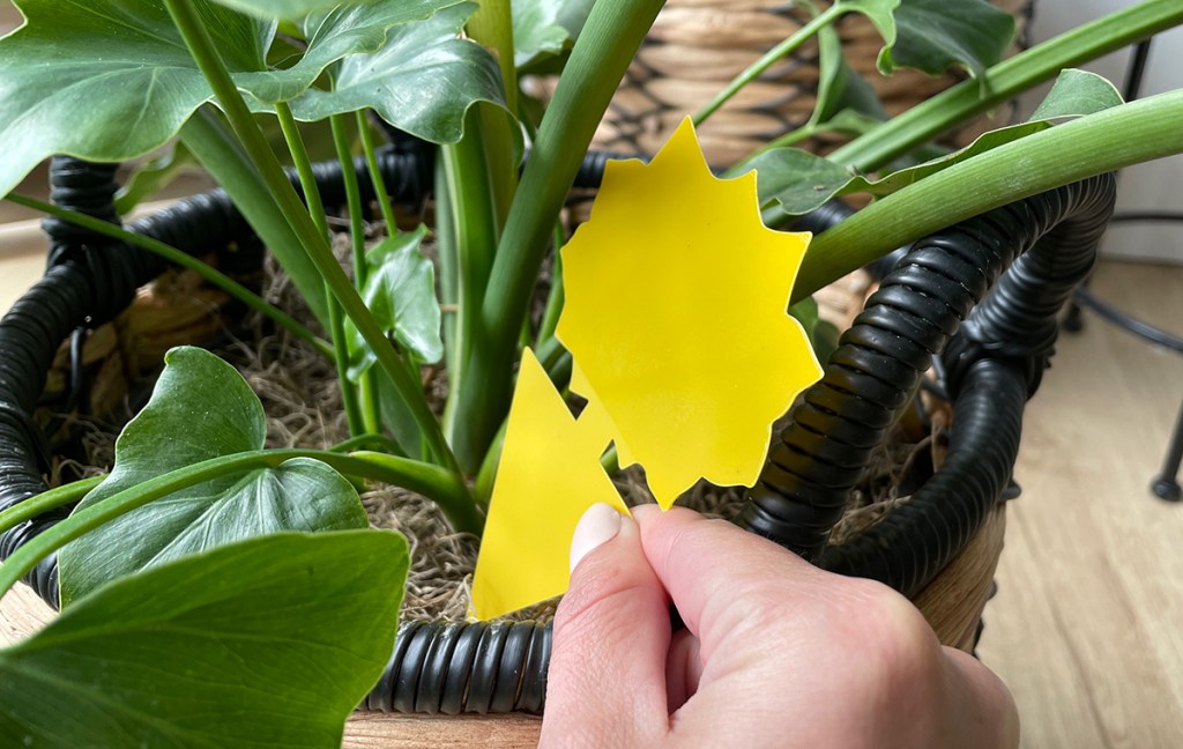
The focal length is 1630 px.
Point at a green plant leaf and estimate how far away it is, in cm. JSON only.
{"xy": [833, 180], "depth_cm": 51.2}
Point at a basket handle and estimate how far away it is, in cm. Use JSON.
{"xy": [899, 369], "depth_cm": 45.3}
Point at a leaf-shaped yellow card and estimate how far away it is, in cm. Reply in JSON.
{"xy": [649, 362], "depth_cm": 49.2}
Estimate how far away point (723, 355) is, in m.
0.479
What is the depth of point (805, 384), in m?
0.455
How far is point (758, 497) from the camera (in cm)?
46.7
